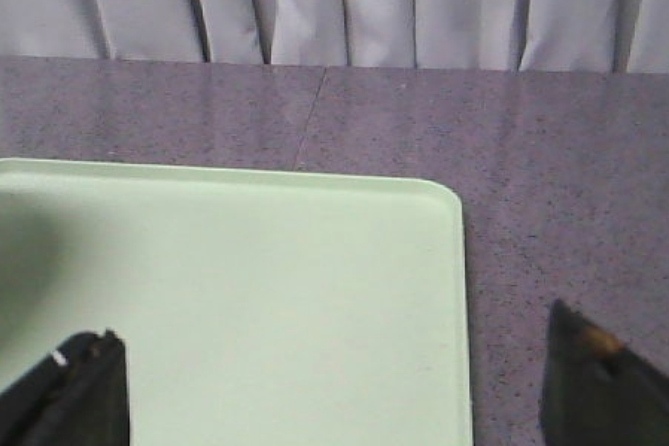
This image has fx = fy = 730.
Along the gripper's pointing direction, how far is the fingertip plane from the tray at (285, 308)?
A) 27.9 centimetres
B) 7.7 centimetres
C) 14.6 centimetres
A
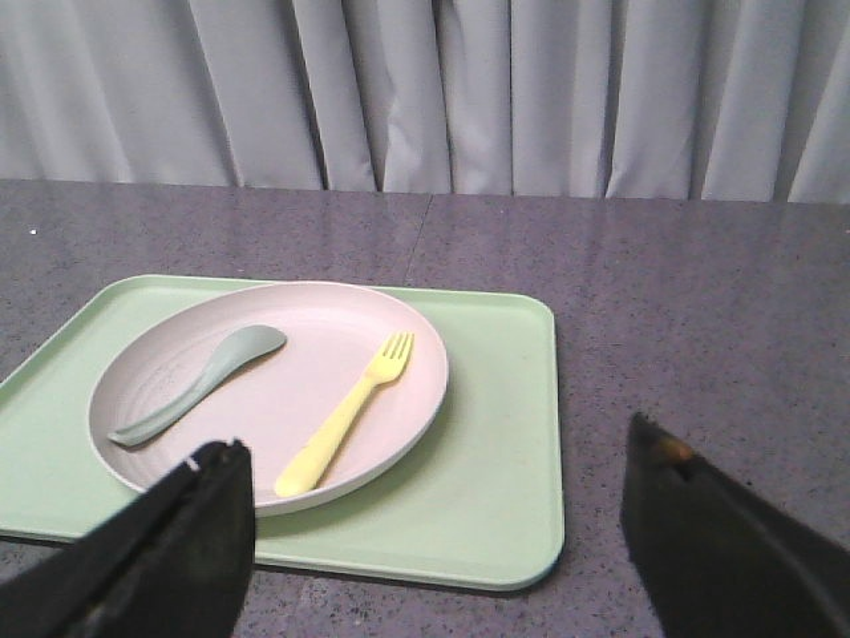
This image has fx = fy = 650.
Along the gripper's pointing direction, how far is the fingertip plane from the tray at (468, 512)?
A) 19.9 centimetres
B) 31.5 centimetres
A
